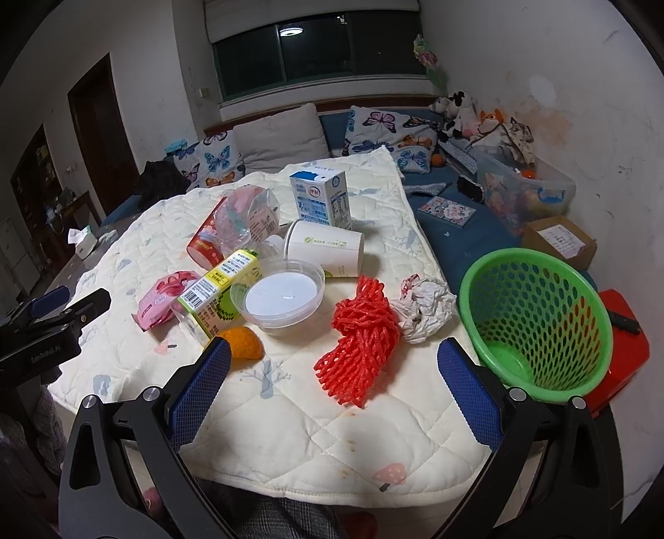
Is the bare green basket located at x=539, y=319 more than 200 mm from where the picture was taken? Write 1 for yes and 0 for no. 1
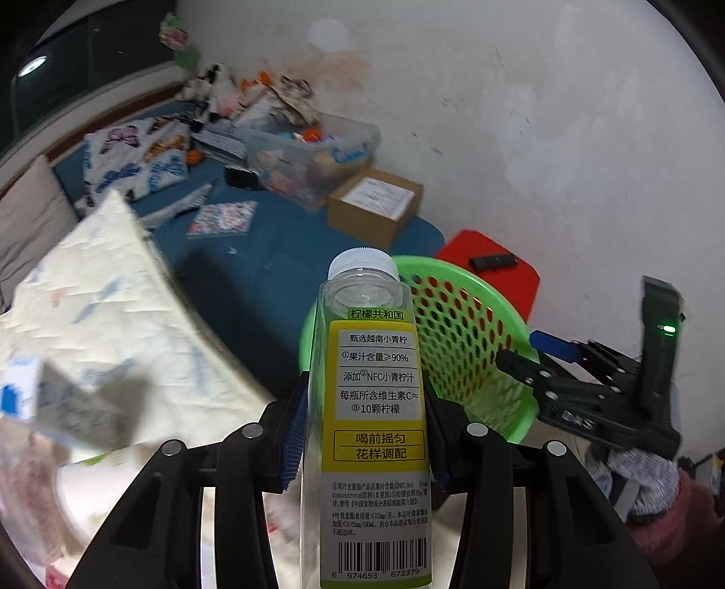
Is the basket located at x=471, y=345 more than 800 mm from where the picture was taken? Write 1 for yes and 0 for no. 0
